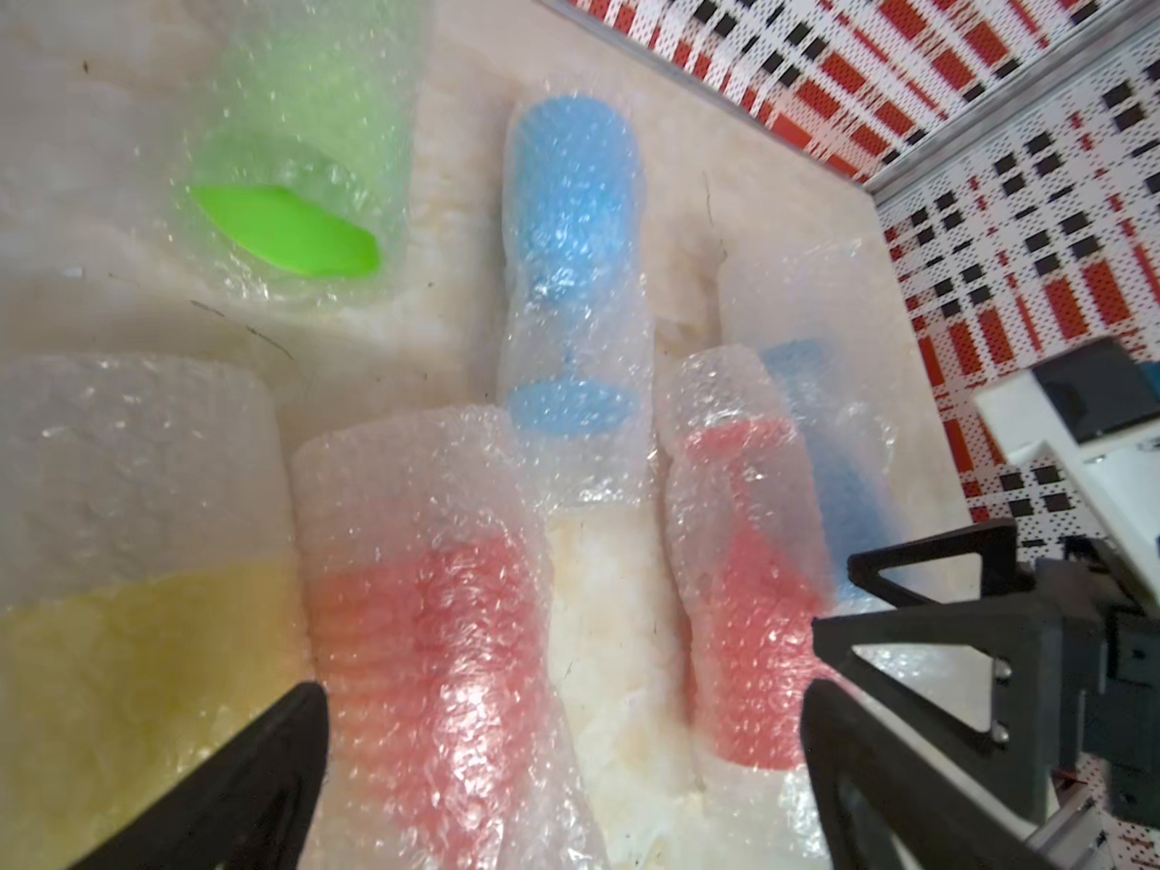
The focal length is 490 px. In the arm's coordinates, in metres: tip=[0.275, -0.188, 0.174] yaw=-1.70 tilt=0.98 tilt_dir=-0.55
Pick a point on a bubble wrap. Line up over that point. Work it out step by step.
Bubble wrap: pixel (106, 452)
Going straight down, the gripper lands at: (434, 683)
Error right in the picture ≈ -0.095 m
Error up in the picture ≈ 0.055 m
Picture right, in the arm's axes = (cos(yaw), sin(yaw)) = (cos(-1.70), sin(-1.70)) = (-0.129, -0.992)
Picture up, in the arm's axes = (-sin(yaw), cos(yaw)) = (0.992, -0.129)
Move = error right · picture right + error up · picture up = -0.095 · (-0.129, -0.992) + 0.055 · (0.992, -0.129) = (0.067, 0.087) m
Target = tip + move = (0.275, -0.188) + (0.067, 0.087) = (0.342, -0.101) m
Length of the move = √(0.067² + 0.087²) = 0.110 m
Already lined up (within 0.02 m)? 0.110 ≥ 0.02, so no
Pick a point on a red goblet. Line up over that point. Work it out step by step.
Red goblet: pixel (760, 646)
Going straight down, the gripper lands at: (434, 683)
Error right in the picture ≈ 0.177 m
Error up in the picture ≈ 0.010 m
Picture right, in the arm's axes = (cos(yaw), sin(yaw)) = (cos(-1.70), sin(-1.70)) = (-0.129, -0.992)
Picture up, in the arm's axes = (-sin(yaw), cos(yaw)) = (0.992, -0.129)
Move = error right · picture right + error up · picture up = 0.177 · (-0.129, -0.992) + 0.010 · (0.992, -0.129) = (-0.013, -0.177) m
Target = tip + move = (0.275, -0.188) + (-0.013, -0.177) = (0.262, -0.365) m
Length of the move = √((-0.013)² + (-0.177)²) = 0.177 m
Already lined up (within 0.02 m)? 0.177 ≥ 0.02, so no
